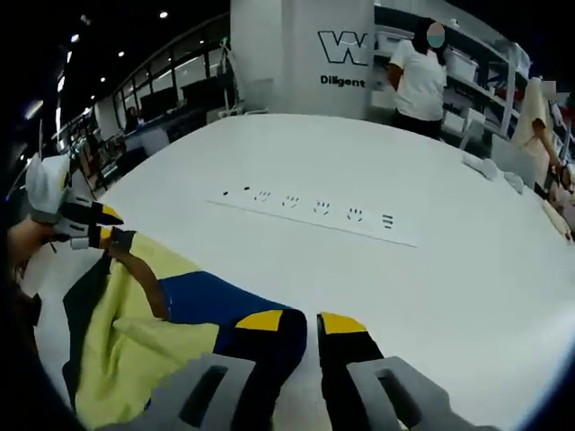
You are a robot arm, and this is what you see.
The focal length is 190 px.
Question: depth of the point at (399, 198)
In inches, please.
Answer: The point at (399, 198) sits about 10.1 in away.

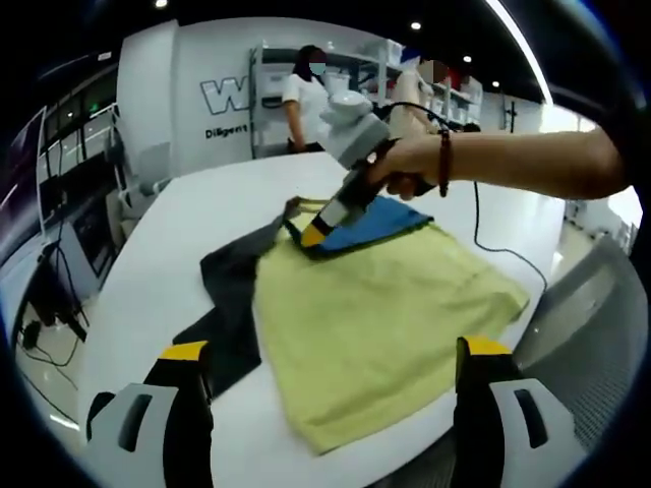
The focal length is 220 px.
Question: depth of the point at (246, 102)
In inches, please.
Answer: The point at (246, 102) sits about 80.9 in away.

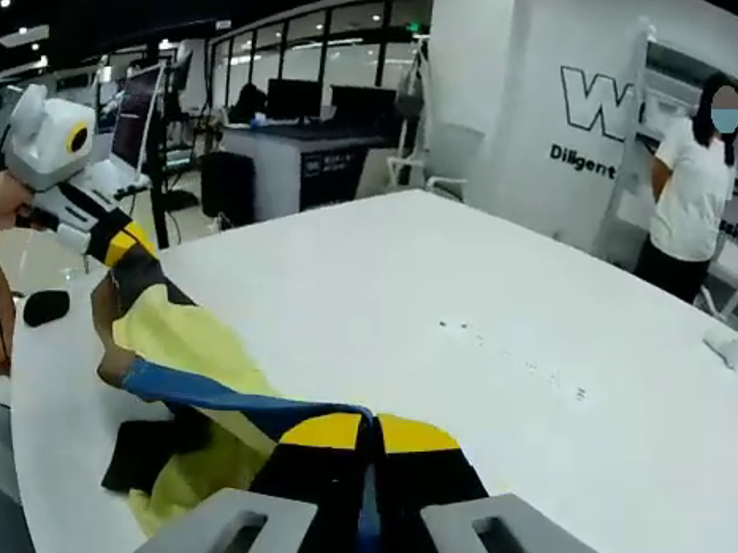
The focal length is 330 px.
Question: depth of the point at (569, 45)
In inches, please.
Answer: The point at (569, 45) sits about 66.9 in away.

